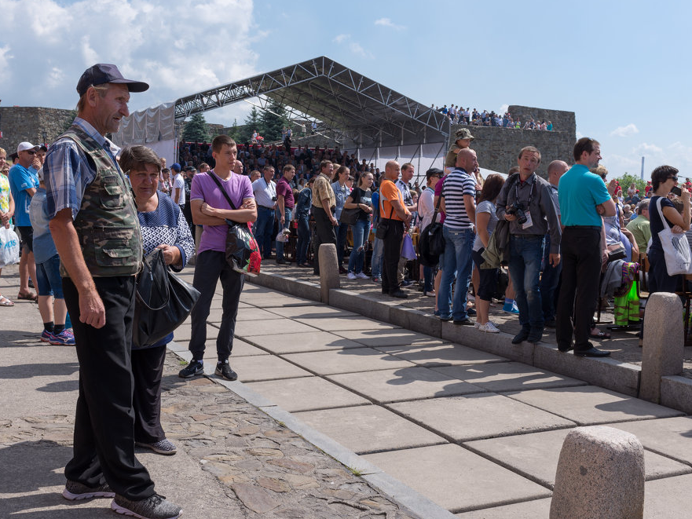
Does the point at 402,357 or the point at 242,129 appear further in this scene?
the point at 242,129

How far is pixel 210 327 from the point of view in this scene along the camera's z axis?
8168mm

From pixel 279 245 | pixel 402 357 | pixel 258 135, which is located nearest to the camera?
pixel 402 357

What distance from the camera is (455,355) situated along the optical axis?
23.5 feet

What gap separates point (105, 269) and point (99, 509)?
1.07 metres

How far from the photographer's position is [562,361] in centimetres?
649

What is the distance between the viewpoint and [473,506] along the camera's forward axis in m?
3.57

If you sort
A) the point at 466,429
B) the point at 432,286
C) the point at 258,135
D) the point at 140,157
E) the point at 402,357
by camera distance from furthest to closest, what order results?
1. the point at 258,135
2. the point at 432,286
3. the point at 402,357
4. the point at 466,429
5. the point at 140,157

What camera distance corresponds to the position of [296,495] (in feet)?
11.5

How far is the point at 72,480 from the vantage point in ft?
10.9

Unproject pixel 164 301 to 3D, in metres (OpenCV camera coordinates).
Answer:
(-0.86, 0.20, 3.61)

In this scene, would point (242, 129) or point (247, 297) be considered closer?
point (247, 297)

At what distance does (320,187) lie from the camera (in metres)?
11.8

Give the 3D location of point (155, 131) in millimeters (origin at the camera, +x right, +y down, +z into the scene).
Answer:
(-5560, -3745, 22352)

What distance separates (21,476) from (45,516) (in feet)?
1.68

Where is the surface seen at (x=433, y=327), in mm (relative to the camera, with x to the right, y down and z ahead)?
(912, 717, 8098)

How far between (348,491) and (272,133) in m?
50.6

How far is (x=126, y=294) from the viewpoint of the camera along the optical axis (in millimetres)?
3208

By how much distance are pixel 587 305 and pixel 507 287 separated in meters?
2.35

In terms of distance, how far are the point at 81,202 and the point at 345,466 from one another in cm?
189

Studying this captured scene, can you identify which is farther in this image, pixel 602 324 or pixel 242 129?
pixel 242 129

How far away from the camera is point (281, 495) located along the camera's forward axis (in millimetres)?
3500

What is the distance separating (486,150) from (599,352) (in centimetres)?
4790
